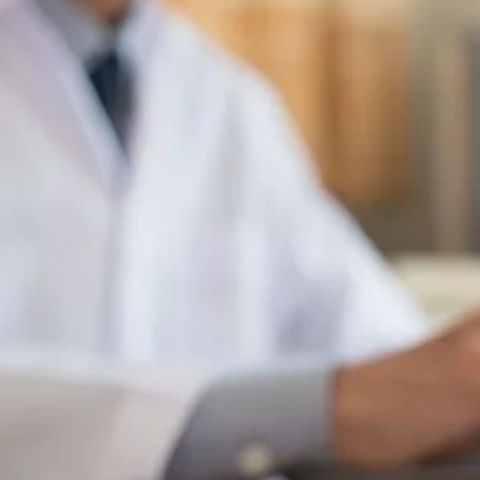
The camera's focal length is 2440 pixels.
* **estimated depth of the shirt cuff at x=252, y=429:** 41.8 inches.
